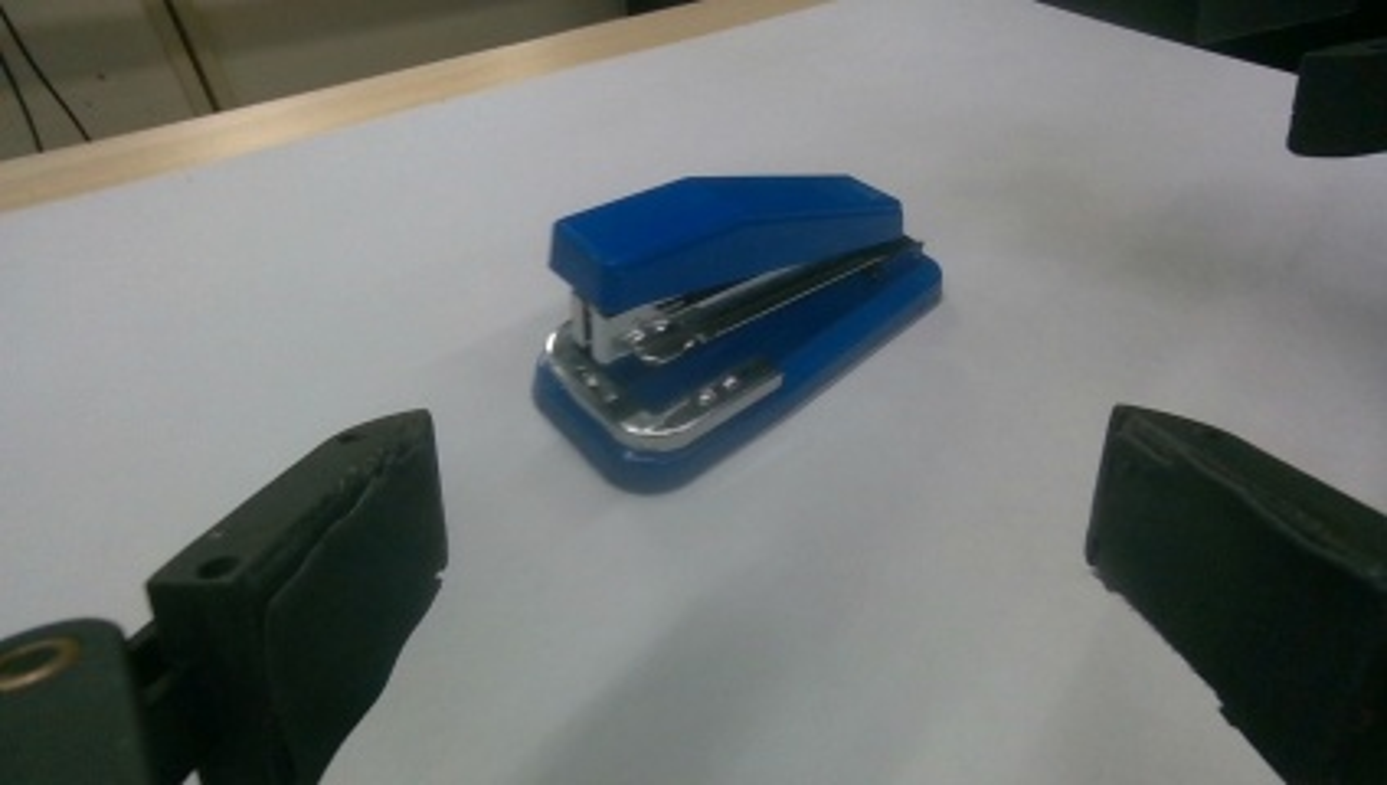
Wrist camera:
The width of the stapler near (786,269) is 2.7 in.
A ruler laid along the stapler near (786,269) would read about 4.5 in.
